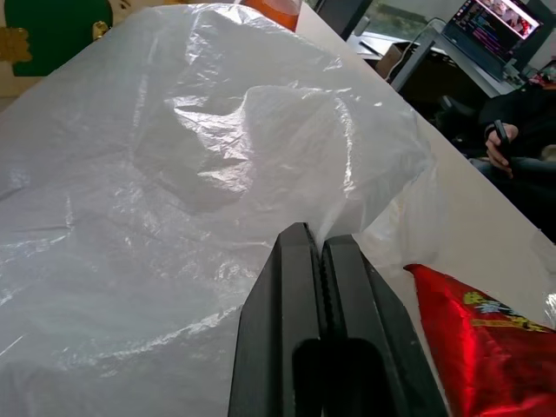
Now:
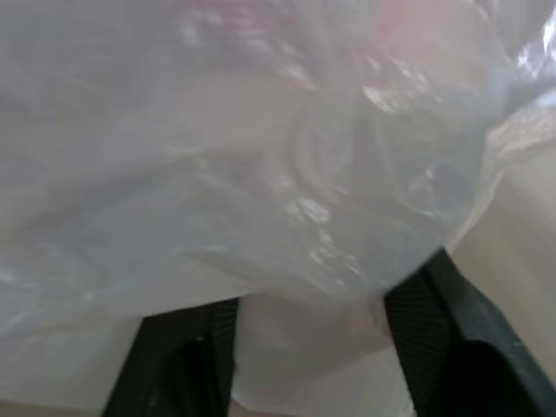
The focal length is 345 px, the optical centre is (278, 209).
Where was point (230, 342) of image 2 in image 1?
on the gripper
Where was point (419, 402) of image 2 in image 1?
on the gripper
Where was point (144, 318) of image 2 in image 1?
on the gripper
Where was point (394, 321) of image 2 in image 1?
on the gripper
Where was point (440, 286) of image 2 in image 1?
on the gripper
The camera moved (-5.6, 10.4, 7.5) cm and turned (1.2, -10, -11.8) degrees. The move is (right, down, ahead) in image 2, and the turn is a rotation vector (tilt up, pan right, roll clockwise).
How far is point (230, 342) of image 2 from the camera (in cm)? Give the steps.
Same point in image 1: it moves with the camera, so can't triangulate
Estimated depth ~ 6.7 cm
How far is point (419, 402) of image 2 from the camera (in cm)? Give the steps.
Same point in image 1: it moves with the camera, so can't triangulate
Estimated depth ~ 6.9 cm
